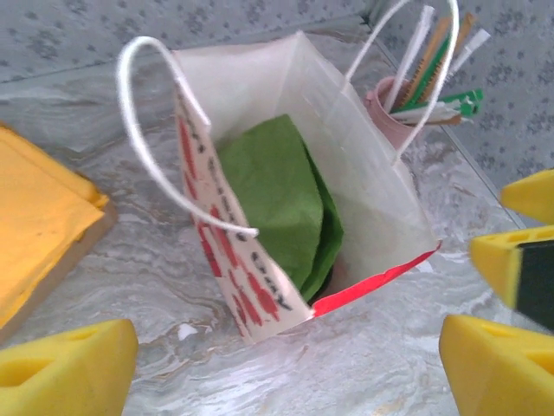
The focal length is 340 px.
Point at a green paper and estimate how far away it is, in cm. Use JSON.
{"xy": [273, 178], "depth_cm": 28.8}
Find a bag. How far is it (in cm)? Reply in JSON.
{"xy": [235, 87], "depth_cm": 30.6}
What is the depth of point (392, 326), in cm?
47.8
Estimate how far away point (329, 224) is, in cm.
28.9
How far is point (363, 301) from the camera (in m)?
0.482
